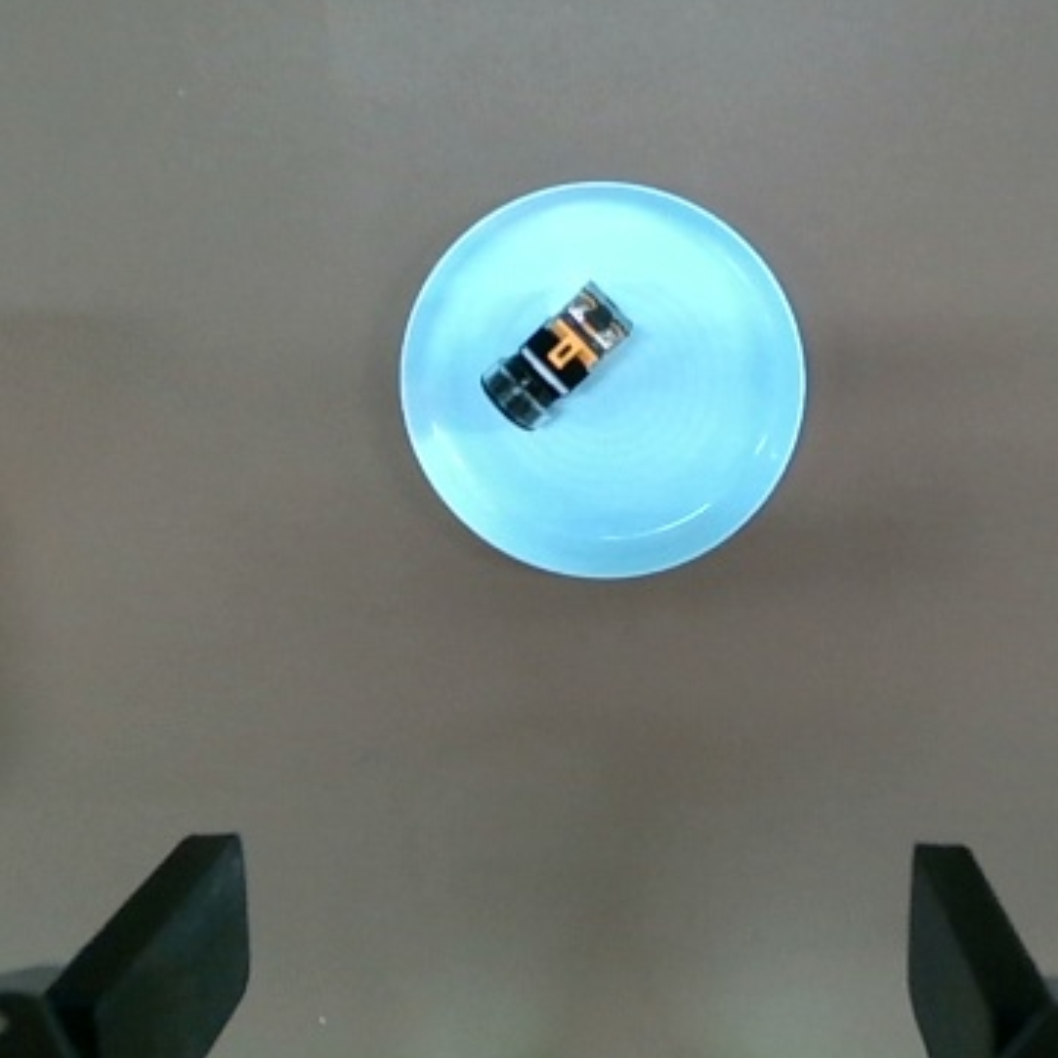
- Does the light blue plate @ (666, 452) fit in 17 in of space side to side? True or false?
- true
